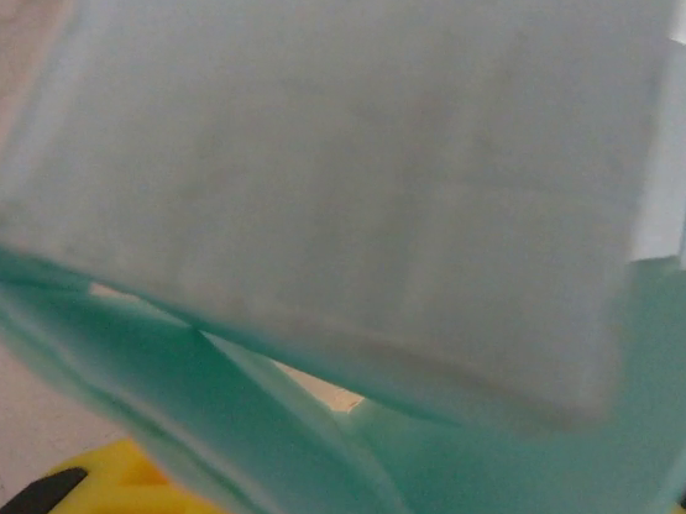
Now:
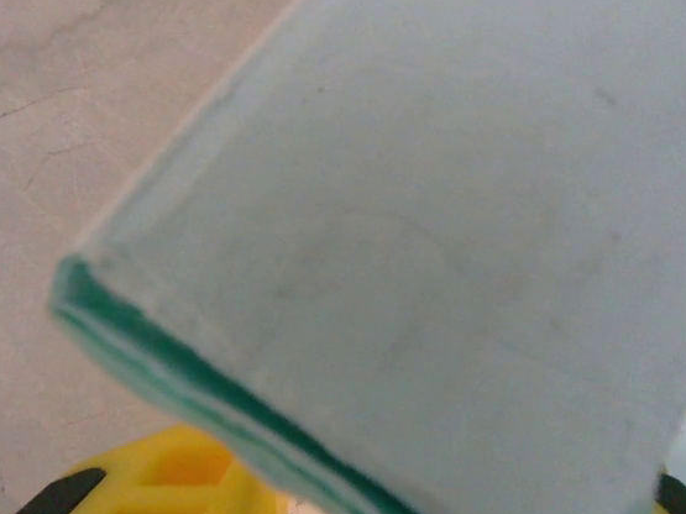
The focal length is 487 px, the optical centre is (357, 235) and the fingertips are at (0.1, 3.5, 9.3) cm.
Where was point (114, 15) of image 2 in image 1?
[34, 14]
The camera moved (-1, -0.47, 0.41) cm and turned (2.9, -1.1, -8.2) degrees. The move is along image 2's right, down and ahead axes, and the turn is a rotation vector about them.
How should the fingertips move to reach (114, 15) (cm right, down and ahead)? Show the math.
Same point in image 1: (34, 14)
Lens distortion: small
Without the rotation = (34, 14) rotated by (-2.9, 1.1, 8.2) degrees = (86, 4)
Shift in x = 86 - 114 = -28 px
Pixels from centre = 86 - 357 = -271 px
Depth = (focal length · move right - pixels from centre · move ahead) / shift = (487 · (-1) - (-271) · 0.41) / (-28) = (-487 - (-111.11)) / (-28) = -375.89 / (-28) = 13.4 cm
Right of the camera = (x - centre x) · depth / focal length = (114 - 357) · 13.4 / 487 = -6.7 cm
Down from the camera = (y - centre y) · depth / focal length = (15 - 235) · 13.4 / 487 = -6.1 cm
From the fingertips = (right, down, depth) - fingertips = (-6.7, -6.1, 13.4) - (0.1, 3.5, 9.3) = (-6.8, -9.6, 4.1) cm
Between the fingers? no
